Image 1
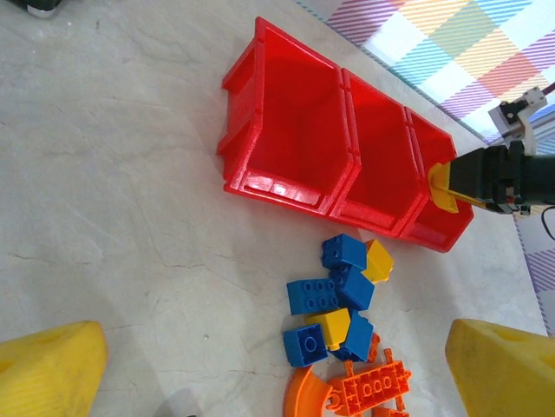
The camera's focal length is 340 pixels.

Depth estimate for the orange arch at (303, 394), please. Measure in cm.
30.1 cm

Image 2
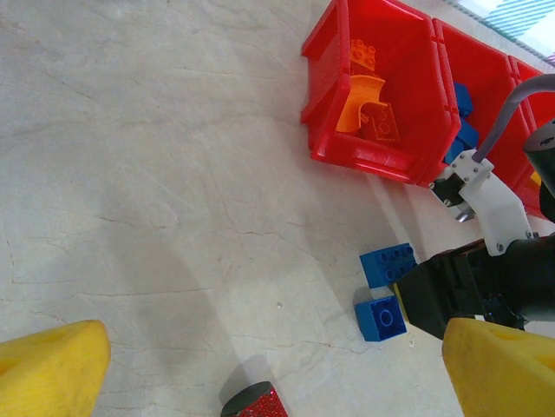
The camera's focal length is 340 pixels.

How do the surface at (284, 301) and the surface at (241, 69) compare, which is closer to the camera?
the surface at (284, 301)

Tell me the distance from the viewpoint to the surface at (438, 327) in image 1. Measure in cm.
47.1 cm

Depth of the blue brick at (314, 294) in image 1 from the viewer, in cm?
33.9 cm

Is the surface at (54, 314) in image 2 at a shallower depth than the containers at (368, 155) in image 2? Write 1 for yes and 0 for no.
1

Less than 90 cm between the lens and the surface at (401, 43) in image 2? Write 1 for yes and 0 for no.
1

